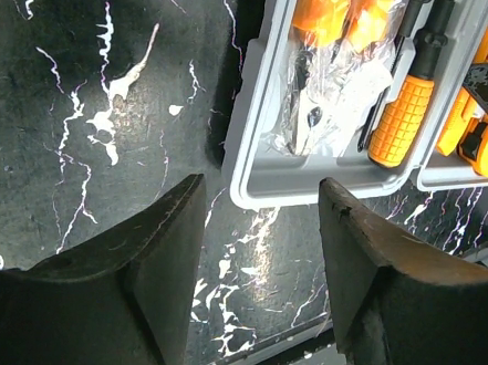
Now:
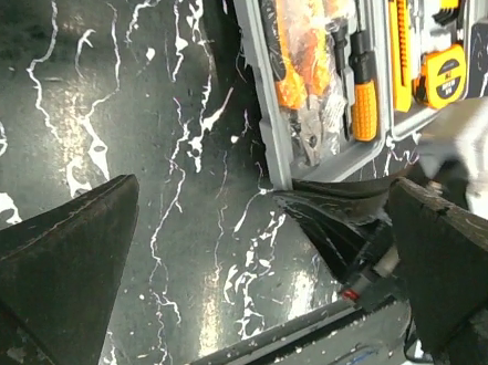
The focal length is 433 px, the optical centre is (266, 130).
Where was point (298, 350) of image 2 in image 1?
[307, 355]
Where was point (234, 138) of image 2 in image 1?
[174, 110]
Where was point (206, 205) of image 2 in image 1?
[139, 210]
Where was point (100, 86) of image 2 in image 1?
out of view
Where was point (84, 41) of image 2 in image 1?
out of view
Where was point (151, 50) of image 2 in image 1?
out of view
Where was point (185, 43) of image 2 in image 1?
out of view
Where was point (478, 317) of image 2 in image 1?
on the gripper
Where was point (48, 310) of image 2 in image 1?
on the gripper
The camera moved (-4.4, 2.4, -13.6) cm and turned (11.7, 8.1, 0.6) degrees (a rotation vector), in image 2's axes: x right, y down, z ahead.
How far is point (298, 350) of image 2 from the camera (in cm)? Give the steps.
Same point in image 1: (307, 355)
Lens distortion: small
With the camera's turn undone = (307, 355) rotated by (-11.7, -8.1, -0.6) degrees = (250, 481)
Shift in y = 481 − 350 = 131 px
Pixels from centre = 481 − 130 = 351 px
Depth = (focal length × move down − pixels from centre × move ahead) / shift = (433 × 2.4 − 351 × (-13.6)) / 131 = (1039.2 − (-4773.6)) / 131 = 5812.8 / 131 = 44.4 cm
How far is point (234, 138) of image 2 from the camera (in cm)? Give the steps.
Same point in image 1: (174, 110)
Lens distortion: small
With the camera's turn undone = (174, 110) rotated by (-11.7, -8.1, -0.6) degrees = (106, 202)
Shift in x = 106 − 234 = -128 px
Pixels from centre = 106 − 266 = -160 px
Depth = (focal length × move right − pixels from centre × move ahead) / shift = (433 × (-4.4) − (-160) × (-13.6)) / (-128) = (-1905.2 − 2176) / (-128) = -4081.2 / (-128) = 31.9 cm
